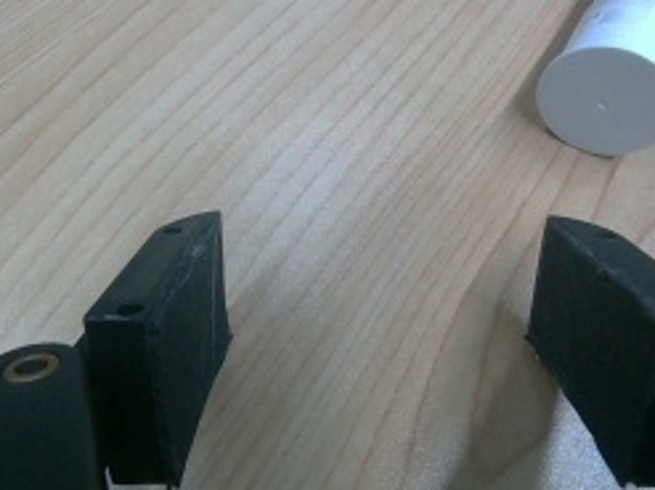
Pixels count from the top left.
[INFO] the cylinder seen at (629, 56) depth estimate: 106 mm
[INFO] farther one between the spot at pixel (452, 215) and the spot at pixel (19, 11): the spot at pixel (19, 11)
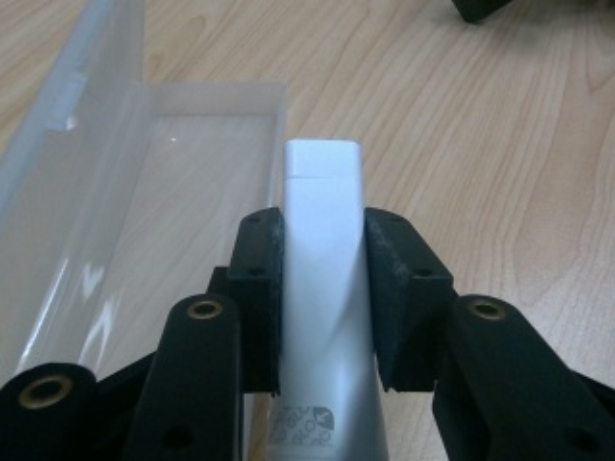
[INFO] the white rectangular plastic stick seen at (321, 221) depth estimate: 101 mm
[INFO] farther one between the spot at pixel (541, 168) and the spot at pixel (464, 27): the spot at pixel (464, 27)
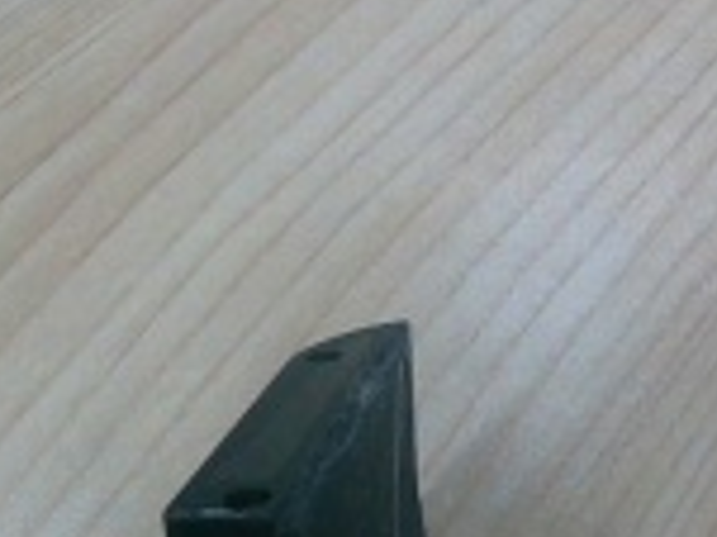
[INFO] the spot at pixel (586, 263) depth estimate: 122 mm
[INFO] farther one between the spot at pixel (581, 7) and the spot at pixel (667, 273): the spot at pixel (581, 7)
